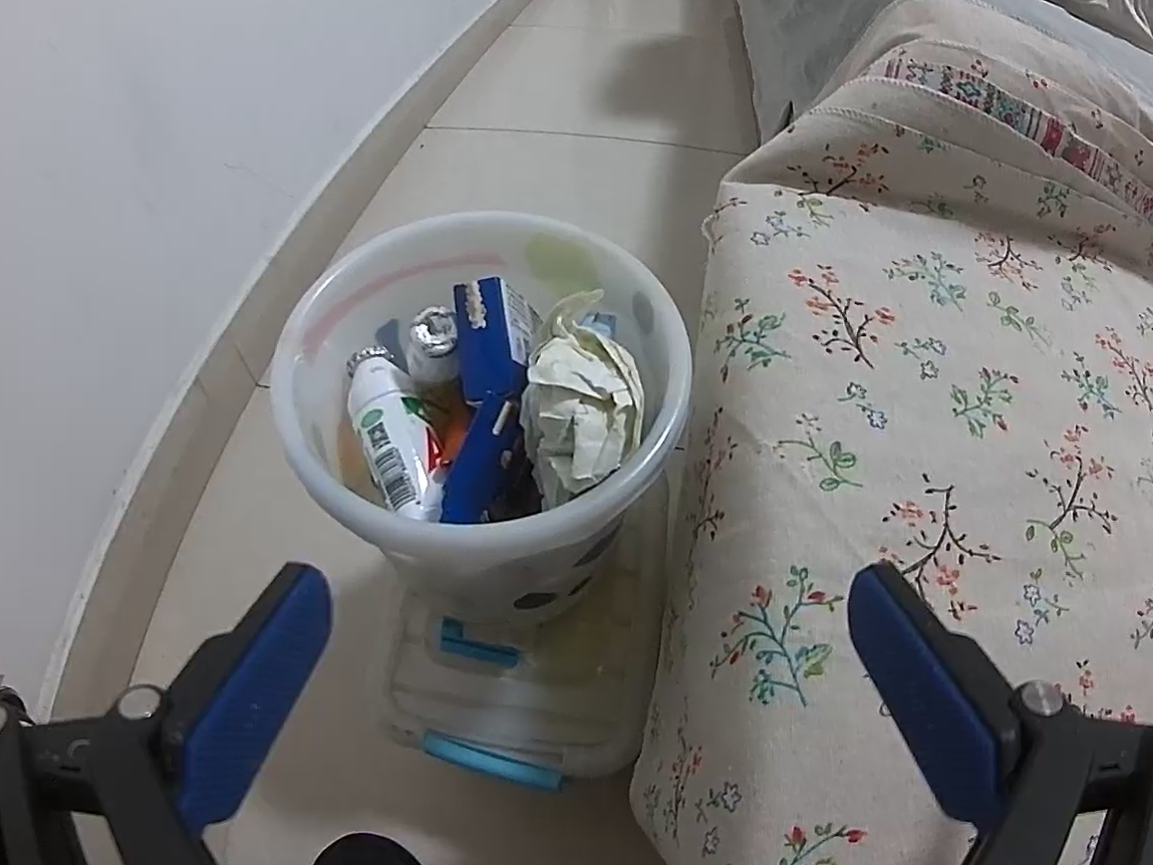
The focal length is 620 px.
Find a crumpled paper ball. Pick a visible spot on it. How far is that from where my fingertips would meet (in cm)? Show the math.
Where the fingertips would meet: pixel (586, 560), depth ≈ 13.1 cm
Crumpled paper ball: pixel (583, 404), depth ≈ 22.7 cm
Forward = object depth - fingertip depth = 22.7 - 13.1 = 9.6 cm
Right of the fingertips ≈ -0.1 cm
Down from the fingertips ≈ -3.3 cm
Straight-line distance = √(forward² + right² + down²) = √(9.6² + (-0.1)² + (-3.3)²) = 10.2 cm
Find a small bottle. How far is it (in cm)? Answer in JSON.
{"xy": [433, 344], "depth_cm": 28.7}
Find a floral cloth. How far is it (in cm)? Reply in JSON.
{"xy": [994, 409], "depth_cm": 23.6}
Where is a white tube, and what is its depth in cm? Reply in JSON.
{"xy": [387, 440], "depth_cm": 28.2}
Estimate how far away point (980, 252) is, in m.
0.306
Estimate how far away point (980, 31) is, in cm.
27.5
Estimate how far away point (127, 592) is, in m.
0.432
